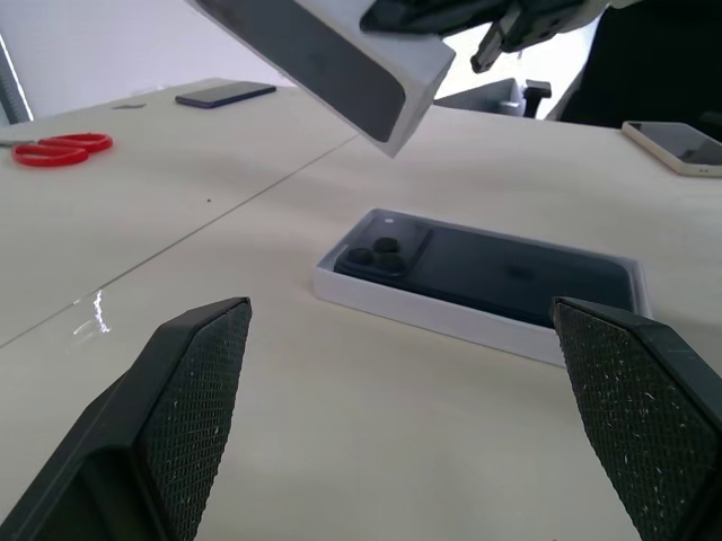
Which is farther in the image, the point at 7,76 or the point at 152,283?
the point at 7,76

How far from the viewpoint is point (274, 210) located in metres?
0.363

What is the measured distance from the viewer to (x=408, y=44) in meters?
0.212

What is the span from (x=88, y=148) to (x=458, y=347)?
0.446m

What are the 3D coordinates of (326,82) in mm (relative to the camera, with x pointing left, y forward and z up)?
(19, 232, 100)

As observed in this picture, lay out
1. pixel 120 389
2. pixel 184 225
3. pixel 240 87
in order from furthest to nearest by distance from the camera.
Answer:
1. pixel 240 87
2. pixel 184 225
3. pixel 120 389

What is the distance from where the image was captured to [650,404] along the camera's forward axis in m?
0.068

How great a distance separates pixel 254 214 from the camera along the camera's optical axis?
354 mm

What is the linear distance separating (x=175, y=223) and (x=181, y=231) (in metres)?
0.015

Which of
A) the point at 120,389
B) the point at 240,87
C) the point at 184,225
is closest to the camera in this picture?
the point at 120,389

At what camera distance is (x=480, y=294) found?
0.223 metres

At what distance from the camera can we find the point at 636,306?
0.741 ft

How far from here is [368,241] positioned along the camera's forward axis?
0.265 metres

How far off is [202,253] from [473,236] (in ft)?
0.591

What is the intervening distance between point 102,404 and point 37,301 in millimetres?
245

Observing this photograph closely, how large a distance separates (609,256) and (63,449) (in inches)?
11.06

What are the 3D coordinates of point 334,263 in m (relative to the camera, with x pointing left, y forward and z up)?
(0.016, 0.257, 0.006)

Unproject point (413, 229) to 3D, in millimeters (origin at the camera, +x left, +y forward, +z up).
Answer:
(-32, 278, 27)

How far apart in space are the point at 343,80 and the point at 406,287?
112 millimetres

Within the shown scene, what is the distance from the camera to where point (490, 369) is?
22.2cm

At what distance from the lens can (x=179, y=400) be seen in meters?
0.066

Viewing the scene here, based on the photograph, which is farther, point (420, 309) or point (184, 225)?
point (184, 225)
